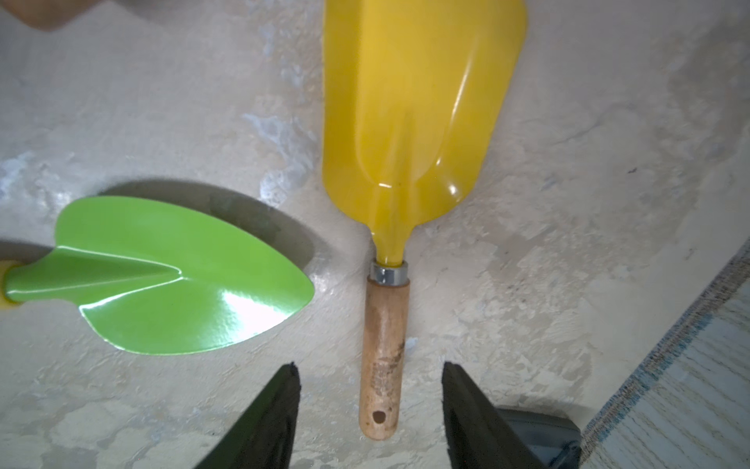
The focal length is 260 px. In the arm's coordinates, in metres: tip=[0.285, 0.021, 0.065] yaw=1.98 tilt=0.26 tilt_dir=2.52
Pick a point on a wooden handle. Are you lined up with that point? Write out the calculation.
Wooden handle: at (385, 344)
Going straight down, the gripper lands at: (349, 296)
Error right in the image ≈ 0.015 m
Error up in the image ≈ -0.012 m
Image right, in the arm's axes = (cos(yaw), sin(yaw)) = (cos(1.98), sin(1.98)) = (-0.398, 0.917)
Image up, in the arm's axes = (-sin(yaw), cos(yaw)) = (-0.917, -0.398)
Move = error right × image right + error up × image up = 0.015 × (-0.398, 0.917) + (-0.012) × (-0.917, -0.398) = (0.005, 0.019) m
Goal = tip + move = (0.285, 0.021) + (0.005, 0.019) = (0.290, 0.040) m
Distance to move = √(0.005² + 0.019²) = 0.01965 m
Lined up (within 0.02 m)? 0.01965 < 0.02, so yes
